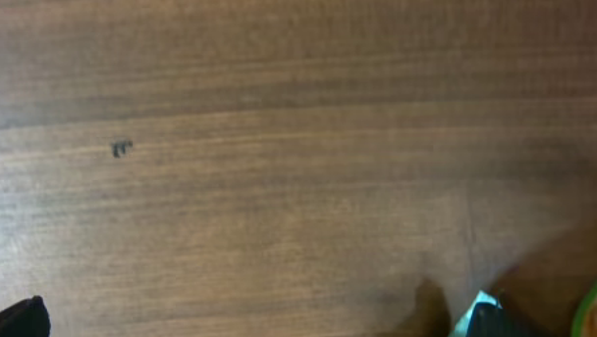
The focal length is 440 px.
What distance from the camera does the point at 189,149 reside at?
0.22 meters

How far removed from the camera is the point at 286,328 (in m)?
0.21

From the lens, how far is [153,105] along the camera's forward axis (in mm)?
216

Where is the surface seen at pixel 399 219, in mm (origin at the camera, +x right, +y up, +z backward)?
(50, -26, -226)

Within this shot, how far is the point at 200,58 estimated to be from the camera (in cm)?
22.2

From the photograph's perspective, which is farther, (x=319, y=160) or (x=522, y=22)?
(x=522, y=22)

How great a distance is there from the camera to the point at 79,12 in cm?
21.6

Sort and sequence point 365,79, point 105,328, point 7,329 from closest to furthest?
point 7,329 < point 105,328 < point 365,79

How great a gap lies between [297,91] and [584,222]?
0.16 m

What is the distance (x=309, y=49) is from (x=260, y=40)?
26 mm

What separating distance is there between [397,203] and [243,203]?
0.08m

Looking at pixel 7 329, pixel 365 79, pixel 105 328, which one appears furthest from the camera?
pixel 365 79

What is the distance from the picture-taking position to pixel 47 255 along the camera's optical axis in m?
0.20

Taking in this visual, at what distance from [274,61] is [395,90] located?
0.213 ft

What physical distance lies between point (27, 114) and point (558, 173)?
10.86 inches

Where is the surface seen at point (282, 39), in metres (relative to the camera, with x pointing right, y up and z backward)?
(-0.009, 0.068, -0.228)

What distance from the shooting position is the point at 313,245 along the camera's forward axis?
0.719 feet

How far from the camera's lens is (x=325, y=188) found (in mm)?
223

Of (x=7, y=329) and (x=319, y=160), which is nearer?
(x=7, y=329)

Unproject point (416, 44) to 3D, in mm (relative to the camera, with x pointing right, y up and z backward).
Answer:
(62, 66, -237)

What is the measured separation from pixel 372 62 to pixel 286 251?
108 mm

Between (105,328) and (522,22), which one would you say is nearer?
(105,328)

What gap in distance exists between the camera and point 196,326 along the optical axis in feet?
0.68
